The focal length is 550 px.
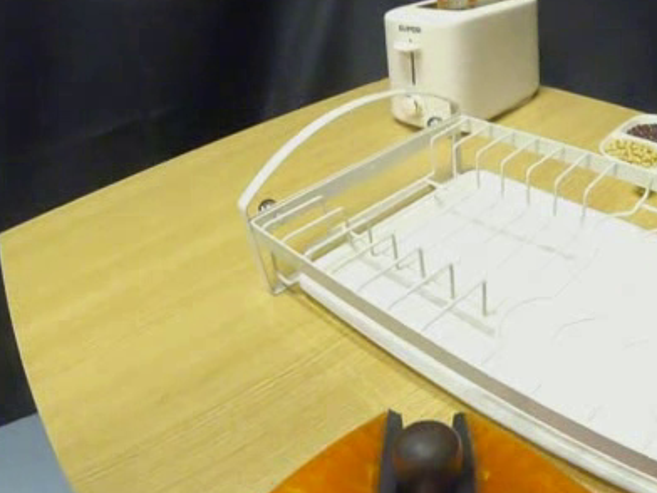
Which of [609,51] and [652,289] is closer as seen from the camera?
[652,289]

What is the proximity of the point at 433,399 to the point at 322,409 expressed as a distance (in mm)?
64

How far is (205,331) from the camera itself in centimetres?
38.3

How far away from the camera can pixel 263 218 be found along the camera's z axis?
14.83 inches

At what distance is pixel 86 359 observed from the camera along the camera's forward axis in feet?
1.228

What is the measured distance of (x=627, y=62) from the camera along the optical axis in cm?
68.0

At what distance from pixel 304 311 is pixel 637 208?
0.299 meters

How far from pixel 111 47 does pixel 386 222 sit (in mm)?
640

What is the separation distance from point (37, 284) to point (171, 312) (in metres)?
0.174

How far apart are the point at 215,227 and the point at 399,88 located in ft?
0.893

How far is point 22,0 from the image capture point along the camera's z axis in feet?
2.246

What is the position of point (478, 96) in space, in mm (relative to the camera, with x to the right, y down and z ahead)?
(166, -194, 581)

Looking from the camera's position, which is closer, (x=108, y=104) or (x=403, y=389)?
(x=403, y=389)

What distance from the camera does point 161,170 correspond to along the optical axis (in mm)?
645

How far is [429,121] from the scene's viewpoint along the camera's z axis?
23.52 inches

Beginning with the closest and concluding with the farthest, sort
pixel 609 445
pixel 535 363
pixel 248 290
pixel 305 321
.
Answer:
pixel 609 445, pixel 535 363, pixel 305 321, pixel 248 290

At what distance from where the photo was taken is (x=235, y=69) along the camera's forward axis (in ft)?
3.077

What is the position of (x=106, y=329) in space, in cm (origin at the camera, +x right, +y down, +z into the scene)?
(-17.5, 7.6, 40.2)

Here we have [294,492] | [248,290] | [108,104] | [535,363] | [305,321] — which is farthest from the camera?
[108,104]

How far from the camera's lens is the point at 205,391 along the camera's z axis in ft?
1.094

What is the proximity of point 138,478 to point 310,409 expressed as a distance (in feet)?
0.377

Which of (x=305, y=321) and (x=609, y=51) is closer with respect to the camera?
(x=305, y=321)

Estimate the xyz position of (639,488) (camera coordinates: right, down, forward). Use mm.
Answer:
(133, 131, 197)
